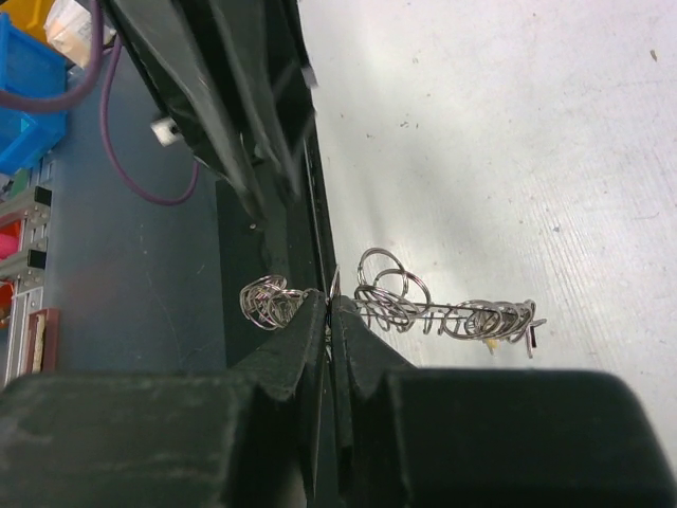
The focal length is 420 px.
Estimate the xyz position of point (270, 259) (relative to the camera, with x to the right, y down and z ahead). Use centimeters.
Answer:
(-8.0, 0.9, 50.7)

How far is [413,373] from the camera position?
0.113 feet

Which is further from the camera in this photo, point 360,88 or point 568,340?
point 360,88

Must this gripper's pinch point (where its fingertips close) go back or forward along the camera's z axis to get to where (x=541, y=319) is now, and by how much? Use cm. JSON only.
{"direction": "forward", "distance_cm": 21.7}

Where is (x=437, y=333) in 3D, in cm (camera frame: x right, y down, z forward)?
(9.6, 7.7, 39.4)

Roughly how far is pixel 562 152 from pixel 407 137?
0.158 meters

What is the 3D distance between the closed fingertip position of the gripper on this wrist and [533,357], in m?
0.284

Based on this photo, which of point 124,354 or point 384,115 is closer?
point 384,115

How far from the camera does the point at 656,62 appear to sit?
14.81 inches

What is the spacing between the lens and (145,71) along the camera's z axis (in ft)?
0.573

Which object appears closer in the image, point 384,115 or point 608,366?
point 608,366

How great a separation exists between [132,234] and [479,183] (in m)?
0.502

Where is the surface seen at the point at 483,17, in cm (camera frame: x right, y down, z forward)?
(16.6, -26.5, 46.5)

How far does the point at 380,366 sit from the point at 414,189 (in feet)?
1.262

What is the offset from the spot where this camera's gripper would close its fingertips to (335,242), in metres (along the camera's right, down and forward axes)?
(0.002, -0.030, 0.327)

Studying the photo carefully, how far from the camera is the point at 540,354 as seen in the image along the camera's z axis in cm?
36.0

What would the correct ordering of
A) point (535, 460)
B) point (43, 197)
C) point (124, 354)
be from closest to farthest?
1. point (535, 460)
2. point (124, 354)
3. point (43, 197)

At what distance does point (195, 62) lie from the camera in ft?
0.444

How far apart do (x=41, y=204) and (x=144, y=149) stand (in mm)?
249

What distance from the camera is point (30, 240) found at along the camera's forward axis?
750 millimetres

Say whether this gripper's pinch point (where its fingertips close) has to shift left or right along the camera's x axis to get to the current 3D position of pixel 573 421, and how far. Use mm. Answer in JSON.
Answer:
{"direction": "right", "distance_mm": 21}

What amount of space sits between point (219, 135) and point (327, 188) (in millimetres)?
368

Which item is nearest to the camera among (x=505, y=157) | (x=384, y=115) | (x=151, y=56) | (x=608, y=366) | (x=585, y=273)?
(x=151, y=56)

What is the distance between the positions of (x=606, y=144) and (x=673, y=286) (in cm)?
13.6

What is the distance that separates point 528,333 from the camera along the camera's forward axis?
0.366m

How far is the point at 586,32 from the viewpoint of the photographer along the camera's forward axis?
1.349 feet

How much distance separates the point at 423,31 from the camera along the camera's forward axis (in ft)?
1.625
